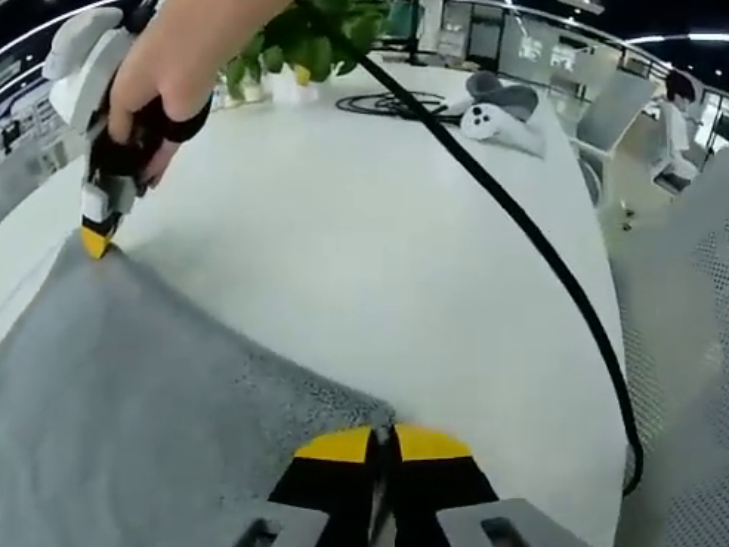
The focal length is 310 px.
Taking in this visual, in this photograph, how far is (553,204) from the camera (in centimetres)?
28.7

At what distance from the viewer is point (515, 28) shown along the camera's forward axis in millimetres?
3919

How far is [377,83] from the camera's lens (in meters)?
0.785

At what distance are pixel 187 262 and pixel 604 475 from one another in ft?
0.991

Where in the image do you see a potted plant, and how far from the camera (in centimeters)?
(303, 36), 44.8 centimeters

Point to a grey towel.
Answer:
(126, 413)

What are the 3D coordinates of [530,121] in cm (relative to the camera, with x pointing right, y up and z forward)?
(35.4, 34.0, 56.1)

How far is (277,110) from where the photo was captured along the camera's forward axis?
1.819 ft

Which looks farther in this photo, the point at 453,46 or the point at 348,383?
the point at 453,46

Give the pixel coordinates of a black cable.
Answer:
(531,232)

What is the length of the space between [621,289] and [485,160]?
1637 millimetres

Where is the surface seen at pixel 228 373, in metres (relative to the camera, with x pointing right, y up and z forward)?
(-0.070, -0.050, 0.143)

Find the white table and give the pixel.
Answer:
[377,221]

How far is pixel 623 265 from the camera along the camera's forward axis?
1475 mm

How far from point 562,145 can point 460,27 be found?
6.051m

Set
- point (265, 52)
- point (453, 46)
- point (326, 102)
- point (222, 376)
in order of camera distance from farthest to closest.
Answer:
point (453, 46)
point (326, 102)
point (265, 52)
point (222, 376)

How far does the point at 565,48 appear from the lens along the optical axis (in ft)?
12.099

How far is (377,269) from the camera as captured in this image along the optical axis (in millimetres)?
207

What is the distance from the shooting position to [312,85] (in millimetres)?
570

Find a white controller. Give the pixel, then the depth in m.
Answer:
(503, 124), 0.391 m

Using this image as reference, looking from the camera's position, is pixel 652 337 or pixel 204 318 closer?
pixel 204 318

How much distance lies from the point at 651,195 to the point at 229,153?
3.773 metres
